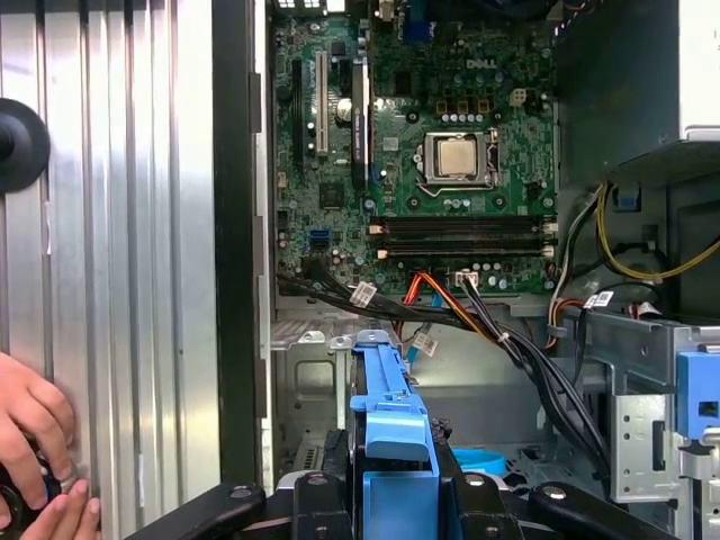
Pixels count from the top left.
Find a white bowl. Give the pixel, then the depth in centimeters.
I can't find the white bowl in this picture.
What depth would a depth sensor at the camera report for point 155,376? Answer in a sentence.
Point 155,376 appears at a camera distance of 40.3 cm.
